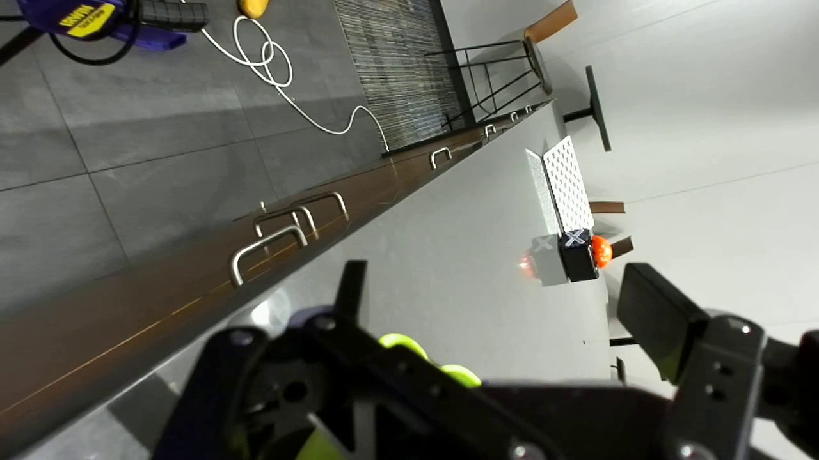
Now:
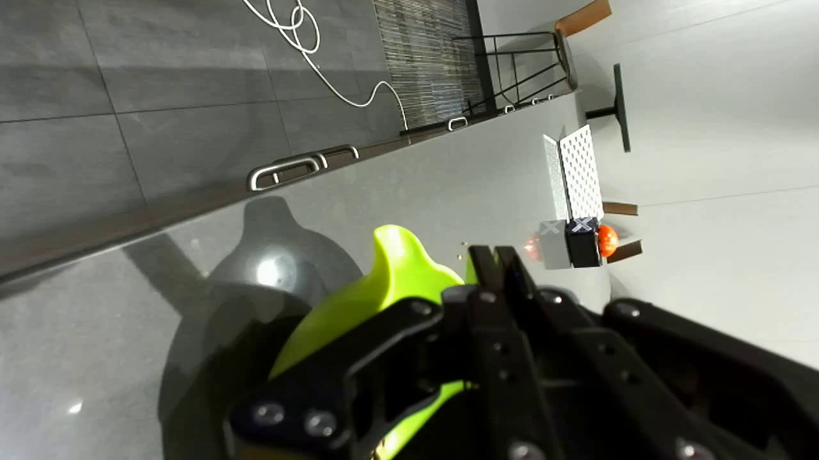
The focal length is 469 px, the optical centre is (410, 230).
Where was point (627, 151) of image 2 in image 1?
[608, 150]
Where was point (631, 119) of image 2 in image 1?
[609, 119]
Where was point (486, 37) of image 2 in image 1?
[457, 50]
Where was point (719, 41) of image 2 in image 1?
[685, 35]
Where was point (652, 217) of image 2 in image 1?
[640, 212]
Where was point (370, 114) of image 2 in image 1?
[350, 141]
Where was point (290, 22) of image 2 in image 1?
[261, 58]
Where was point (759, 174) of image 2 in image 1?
[739, 161]
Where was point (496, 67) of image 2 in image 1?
[471, 79]
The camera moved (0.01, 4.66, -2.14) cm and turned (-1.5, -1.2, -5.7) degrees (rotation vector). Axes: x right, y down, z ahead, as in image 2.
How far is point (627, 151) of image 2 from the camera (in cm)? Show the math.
Same point in image 1: (608, 150)
Lens distortion: small
With the camera's turn undone = (608, 150) rotated by (1.5, 1.2, 5.7) degrees = (628, 157)
Disparity in y = 157 - 151 = 6 px, too small to triangulate
Estimated depth ~ 325.6 cm
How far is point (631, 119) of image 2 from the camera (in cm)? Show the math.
Same point in image 1: (609, 119)
Lens distortion: small
With the camera's turn undone = (609, 119) rotated by (1.5, 1.2, 5.7) degrees = (633, 126)
Disparity in y = 126 - 119 = 7 px, too small to triangulate
Estimated depth ~ 327.3 cm
